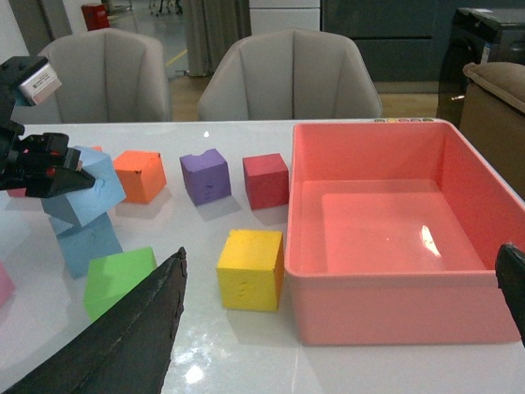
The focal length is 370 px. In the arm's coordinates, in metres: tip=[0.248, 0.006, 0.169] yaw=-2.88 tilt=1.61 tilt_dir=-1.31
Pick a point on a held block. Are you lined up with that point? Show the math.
Held block: at (101, 191)
Going straight down, the gripper lands: below the picture
Gap right in the picture ~ -0.238 m
Gap up in the picture ~ 0.289 m
Picture right, in the arm's axes = (cos(yaw), sin(yaw)) = (cos(-2.88), sin(-2.88)) = (-0.966, -0.259)
Picture up, in the arm's axes = (-sin(yaw), cos(yaw)) = (0.259, -0.966)
Move = gap right * picture right + gap up * picture up = -0.238 * (-0.966, -0.259) + 0.289 * (0.259, -0.966) = (0.305, -0.218) m
Goal = tip + move = (0.248, 0.006) + (0.305, -0.218) = (0.553, -0.212) m
Distance to move = sqrt(0.305**2 + (-0.218)**2) = 0.375 m
Lined up (within 0.02 m)? 0.375 >= 0.02, so no
